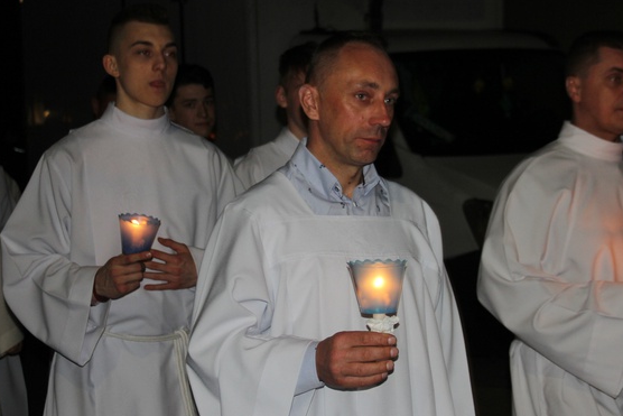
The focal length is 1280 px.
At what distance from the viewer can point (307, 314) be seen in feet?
12.7

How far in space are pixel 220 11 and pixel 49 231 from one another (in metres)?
6.28

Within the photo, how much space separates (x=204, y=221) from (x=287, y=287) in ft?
6.33

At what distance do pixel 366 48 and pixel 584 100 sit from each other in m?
2.13

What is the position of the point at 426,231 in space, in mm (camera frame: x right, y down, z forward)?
(381, 78, 4233)

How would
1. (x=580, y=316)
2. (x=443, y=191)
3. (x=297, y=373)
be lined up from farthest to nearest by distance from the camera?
(x=443, y=191), (x=580, y=316), (x=297, y=373)

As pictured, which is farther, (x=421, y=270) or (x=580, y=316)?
(x=580, y=316)

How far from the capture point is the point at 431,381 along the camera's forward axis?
3.98m

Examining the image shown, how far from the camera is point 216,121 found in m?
11.6

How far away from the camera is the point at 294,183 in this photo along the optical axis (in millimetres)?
4086

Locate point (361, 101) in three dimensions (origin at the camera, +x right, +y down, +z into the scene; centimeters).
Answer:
(16, -34, 403)

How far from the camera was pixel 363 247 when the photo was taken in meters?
3.97

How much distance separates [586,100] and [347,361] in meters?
2.82

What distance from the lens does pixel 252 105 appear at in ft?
36.7

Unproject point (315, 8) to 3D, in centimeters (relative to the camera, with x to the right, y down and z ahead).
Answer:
(4, -181, 1156)

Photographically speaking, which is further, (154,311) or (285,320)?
(154,311)

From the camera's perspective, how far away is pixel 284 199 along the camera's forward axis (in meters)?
4.02

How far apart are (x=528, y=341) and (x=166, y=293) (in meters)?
1.59

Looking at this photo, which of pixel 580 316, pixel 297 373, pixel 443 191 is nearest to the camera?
pixel 297 373

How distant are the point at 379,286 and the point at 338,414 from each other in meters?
0.55

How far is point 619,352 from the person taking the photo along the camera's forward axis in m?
5.38

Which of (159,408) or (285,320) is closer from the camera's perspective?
(285,320)

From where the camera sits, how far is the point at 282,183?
408 centimetres
